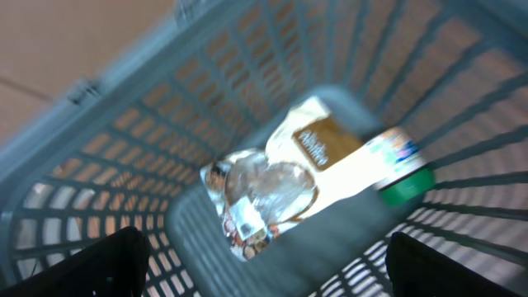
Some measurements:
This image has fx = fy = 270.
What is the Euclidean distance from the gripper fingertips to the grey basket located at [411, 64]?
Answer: ~25.5 centimetres
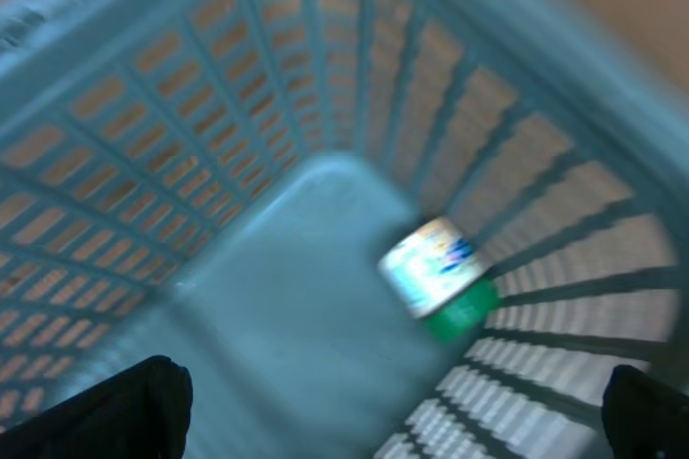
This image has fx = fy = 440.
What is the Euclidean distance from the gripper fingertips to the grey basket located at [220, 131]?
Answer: ~24.9 centimetres
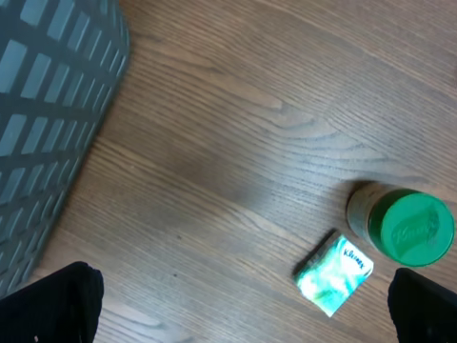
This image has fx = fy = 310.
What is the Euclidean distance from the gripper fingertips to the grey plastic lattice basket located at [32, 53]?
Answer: ~15.9 centimetres
